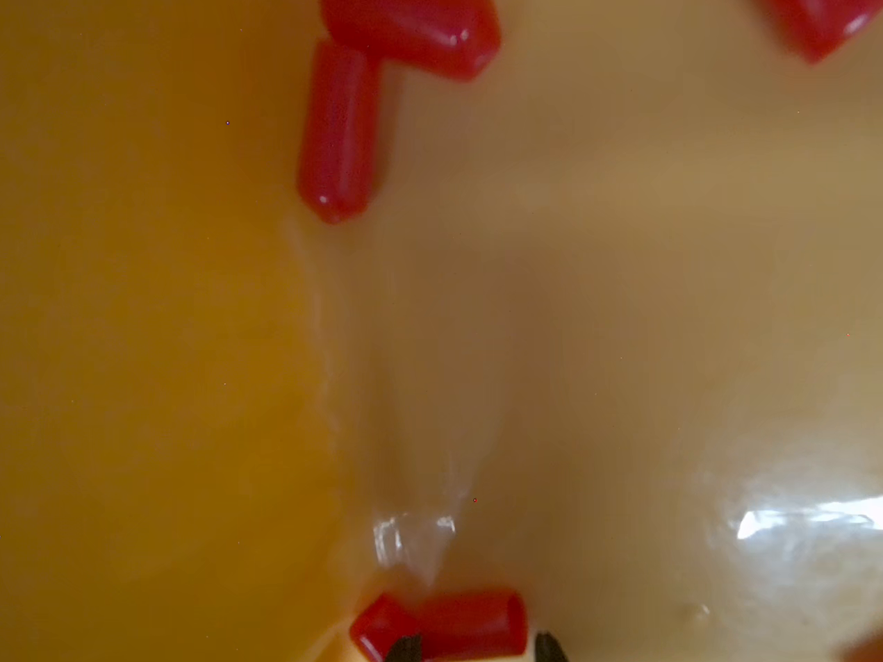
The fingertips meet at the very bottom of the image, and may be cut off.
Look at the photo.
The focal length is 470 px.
* **claw tip to the tiny red cylindrical plastic sleeve @ (476, 627) distance (inches):** 0.3
